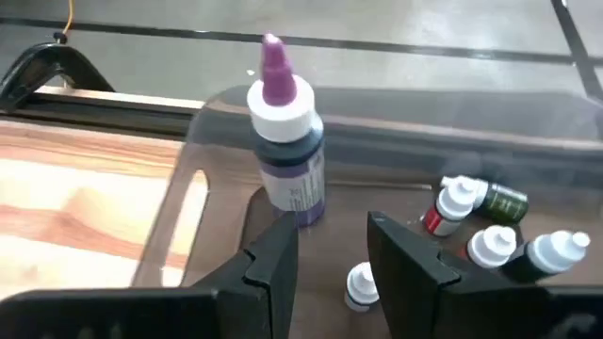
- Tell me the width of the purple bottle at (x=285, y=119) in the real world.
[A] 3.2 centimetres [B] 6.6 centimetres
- [A]
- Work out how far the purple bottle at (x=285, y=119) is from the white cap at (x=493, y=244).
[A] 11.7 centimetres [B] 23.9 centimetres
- [A]
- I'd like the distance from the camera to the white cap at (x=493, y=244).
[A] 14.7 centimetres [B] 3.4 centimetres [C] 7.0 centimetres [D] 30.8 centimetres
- [A]
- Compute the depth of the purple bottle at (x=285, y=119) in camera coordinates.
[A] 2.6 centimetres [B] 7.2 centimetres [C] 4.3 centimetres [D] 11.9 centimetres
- [D]
